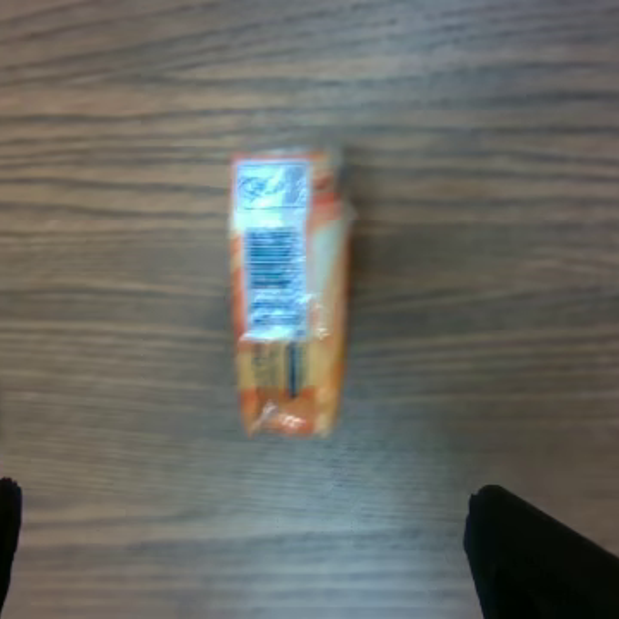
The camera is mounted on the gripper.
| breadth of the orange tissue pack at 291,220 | 2.9 cm. |
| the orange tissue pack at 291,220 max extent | 7.2 cm. |
